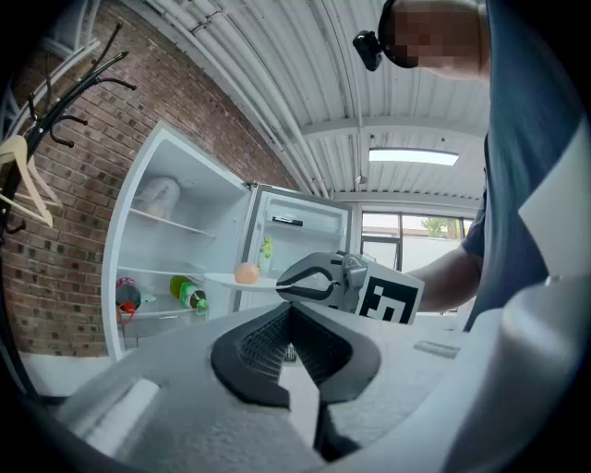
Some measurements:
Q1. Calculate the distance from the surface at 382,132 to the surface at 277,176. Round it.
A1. approximately 1.5 metres

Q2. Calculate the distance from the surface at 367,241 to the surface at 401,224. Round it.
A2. approximately 1.0 metres

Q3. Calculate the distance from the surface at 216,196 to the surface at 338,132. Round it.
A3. approximately 1.7 metres

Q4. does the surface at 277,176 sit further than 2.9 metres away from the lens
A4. no

